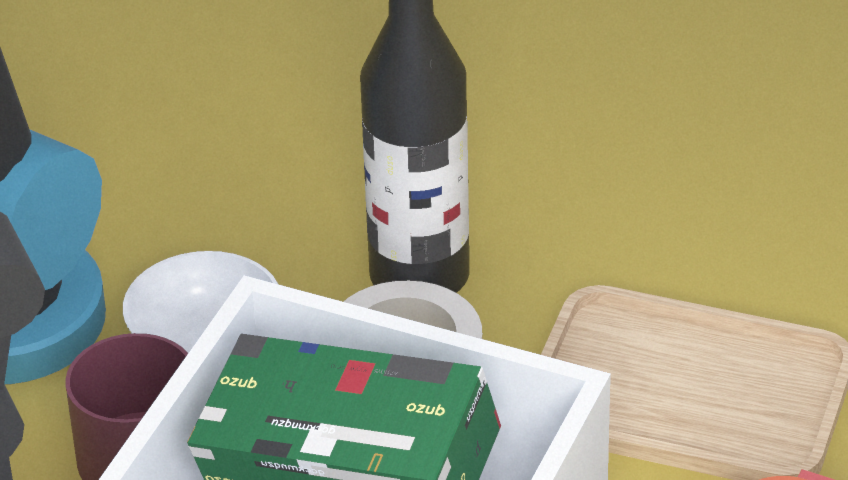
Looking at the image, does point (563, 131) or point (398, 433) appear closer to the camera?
point (398, 433)

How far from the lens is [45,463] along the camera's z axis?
203.3 centimetres

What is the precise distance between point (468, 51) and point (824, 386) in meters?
0.483

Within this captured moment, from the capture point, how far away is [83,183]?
205.6 cm

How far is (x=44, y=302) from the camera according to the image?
210.0cm

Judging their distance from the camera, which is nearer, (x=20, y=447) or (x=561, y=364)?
(x=561, y=364)

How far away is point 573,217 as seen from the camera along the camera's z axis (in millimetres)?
2224

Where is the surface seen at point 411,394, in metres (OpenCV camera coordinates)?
(-0.008, 0.096, 1.784)

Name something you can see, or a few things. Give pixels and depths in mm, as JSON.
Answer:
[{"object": "tray", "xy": [707, 382], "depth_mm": 2076}]

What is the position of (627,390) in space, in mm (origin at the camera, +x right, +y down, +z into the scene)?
(146, 108, 2071)

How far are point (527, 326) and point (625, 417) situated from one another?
4.78 inches

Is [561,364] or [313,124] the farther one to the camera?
[313,124]

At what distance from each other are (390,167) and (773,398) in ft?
1.050

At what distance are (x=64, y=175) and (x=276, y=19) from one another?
1.451ft

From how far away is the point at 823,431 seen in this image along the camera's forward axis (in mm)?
2018

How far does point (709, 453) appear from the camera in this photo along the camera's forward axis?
6.577 ft

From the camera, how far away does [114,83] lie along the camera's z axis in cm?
236.8

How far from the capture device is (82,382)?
6.608ft
